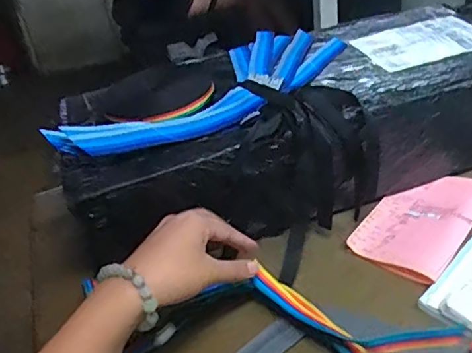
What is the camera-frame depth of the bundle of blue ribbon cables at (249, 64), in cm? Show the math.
Opposite edges: (71, 153), (336, 37)
True size across the view ≈ 30.4 cm
Size in pixels = √((336 − 71)² + (153 − 37)²) = 289 px
Focal length ≈ 530 px
Depth = focal length × true size ÷ size in pixels = 530 × 30.4 ÷ 289 = 55.8 cm
